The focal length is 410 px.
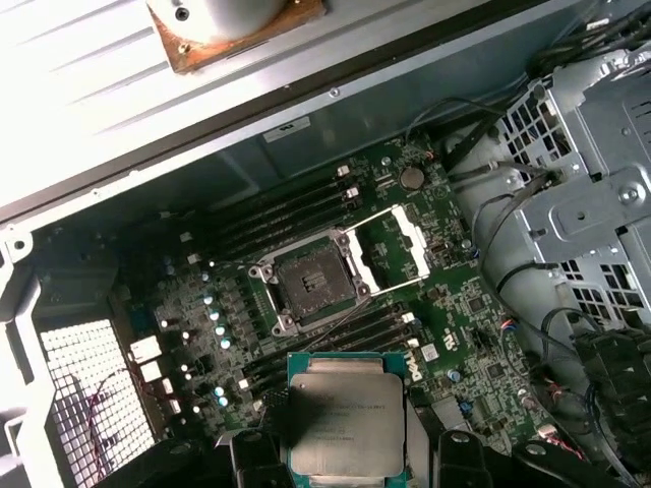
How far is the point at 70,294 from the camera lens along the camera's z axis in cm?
26.7

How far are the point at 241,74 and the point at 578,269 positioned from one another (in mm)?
349

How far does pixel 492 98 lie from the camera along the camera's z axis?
13.92 inches

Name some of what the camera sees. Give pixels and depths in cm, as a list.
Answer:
- motherboard (458,304): 34.9 cm

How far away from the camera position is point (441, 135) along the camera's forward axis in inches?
14.73

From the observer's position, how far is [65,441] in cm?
22.2

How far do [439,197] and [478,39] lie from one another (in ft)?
0.53

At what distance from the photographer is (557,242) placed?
0.880 feet

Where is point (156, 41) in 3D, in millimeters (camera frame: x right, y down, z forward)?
(-165, -204, 394)

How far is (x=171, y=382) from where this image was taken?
34.4cm

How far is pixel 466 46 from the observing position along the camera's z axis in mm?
210

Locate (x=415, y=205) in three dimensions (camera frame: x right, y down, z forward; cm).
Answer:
(8.1, -3.7, 35.6)

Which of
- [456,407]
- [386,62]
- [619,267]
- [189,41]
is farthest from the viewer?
[189,41]

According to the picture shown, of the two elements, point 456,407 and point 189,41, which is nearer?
point 456,407

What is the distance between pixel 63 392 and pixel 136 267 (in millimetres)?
139

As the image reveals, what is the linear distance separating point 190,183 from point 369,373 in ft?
0.63

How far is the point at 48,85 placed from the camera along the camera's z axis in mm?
398

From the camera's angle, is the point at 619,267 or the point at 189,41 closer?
the point at 619,267
